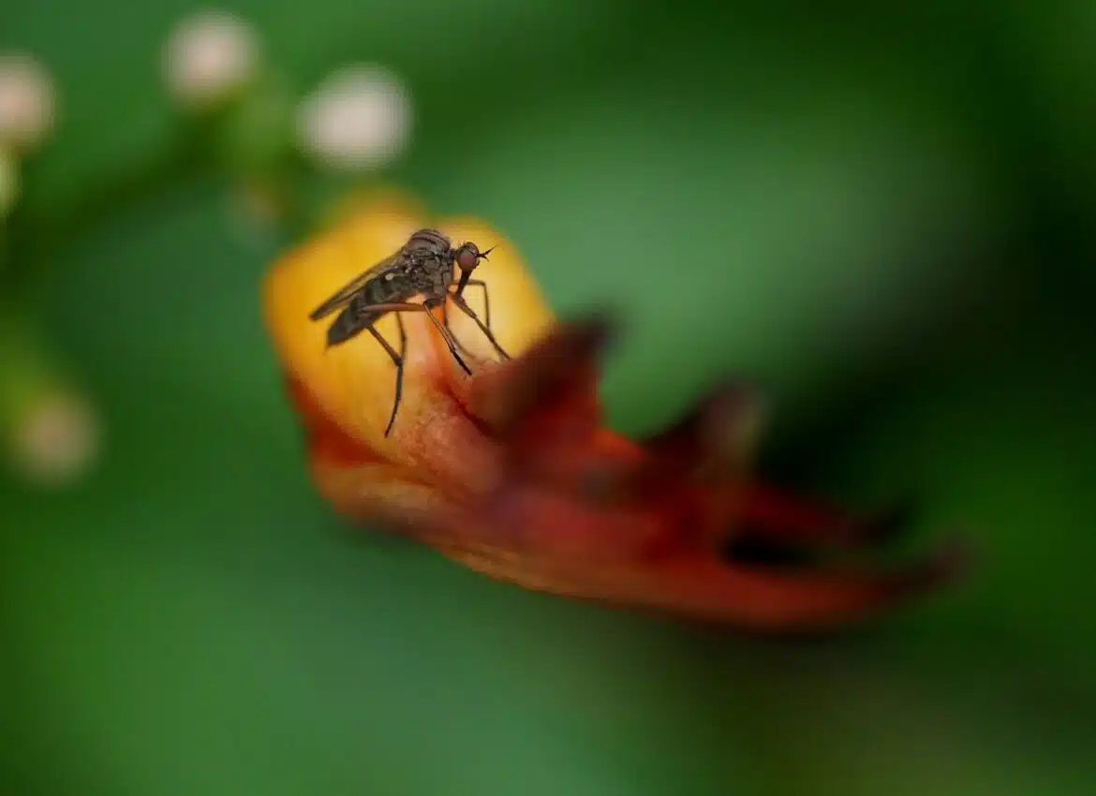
[request] How far does the camera sit from the fly seen at (400, 290), in inches? Format: JSON
[reply] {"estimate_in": 1.9}
[request] Please tell me the depth of the flower seen at (548, 454) as seen from the camera. Measure in inches. Format: JSON
[reply] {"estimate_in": 1.7}
[request] what depth is the flower bud seen at (355, 119) at
Measure in inches. Format: JSON
[reply] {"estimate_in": 2.4}
[request] How far back from the lens is the point at (783, 311), in inches? Format: JSON
[reply] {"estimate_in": 3.0}
[request] What's the distance from my viewpoint to the point at (902, 81), in inches? Format: JSON
[reply] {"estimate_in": 3.2}
[request] What distance separates the point at (159, 576) from the camera, in inches? Format: JSON
[reply] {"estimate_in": 2.7}
[request] Need depth of the point at (57, 54) from the camera. Measure in inches. Format: JSON
[reply] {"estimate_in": 2.8}
